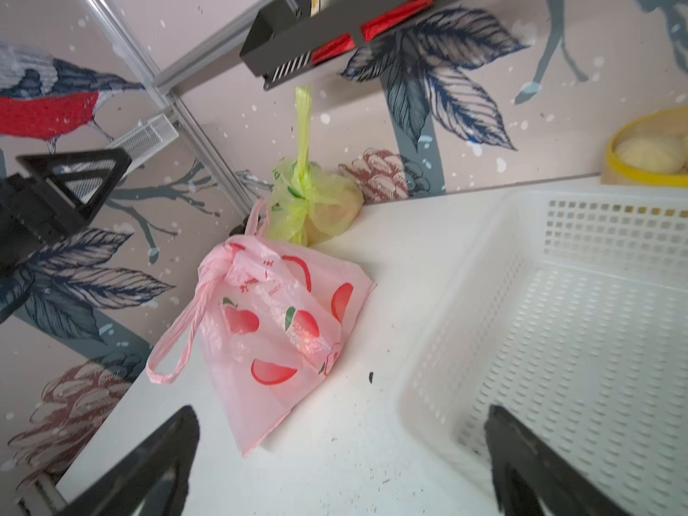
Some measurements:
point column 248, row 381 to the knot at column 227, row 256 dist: 0.165 metres
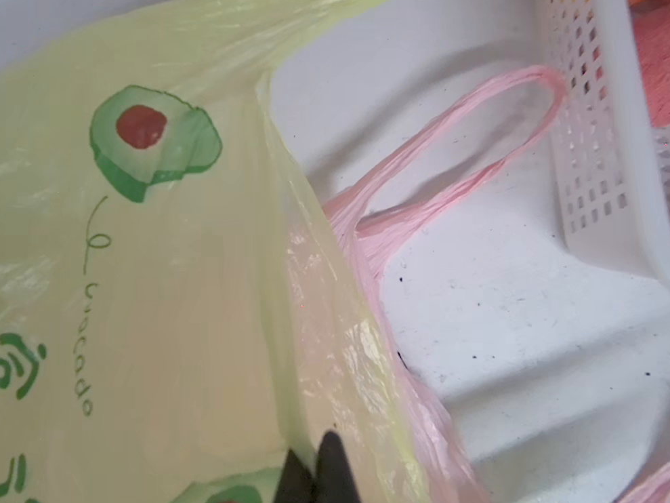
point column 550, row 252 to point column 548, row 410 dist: 0.086 metres
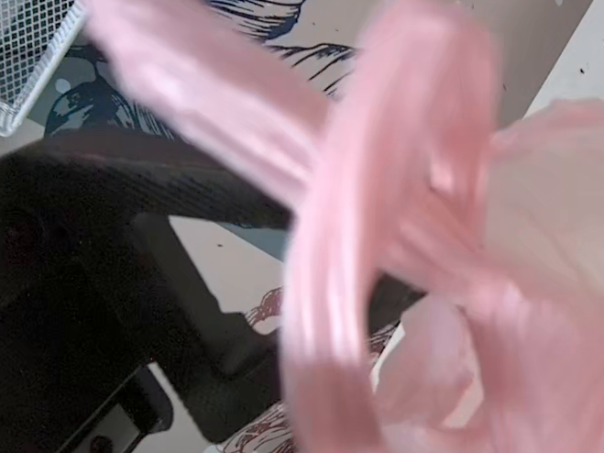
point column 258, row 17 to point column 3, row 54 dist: 0.183 metres
